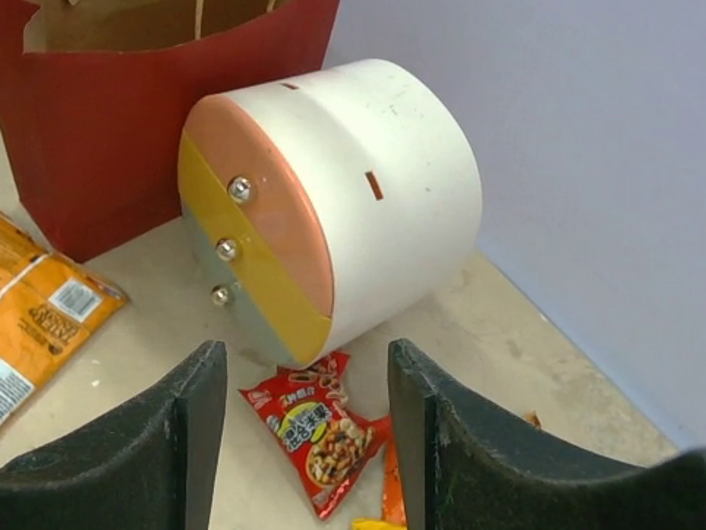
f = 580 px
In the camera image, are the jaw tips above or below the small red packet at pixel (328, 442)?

Above.

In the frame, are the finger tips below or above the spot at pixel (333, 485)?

Above.

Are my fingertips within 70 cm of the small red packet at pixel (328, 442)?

Yes.

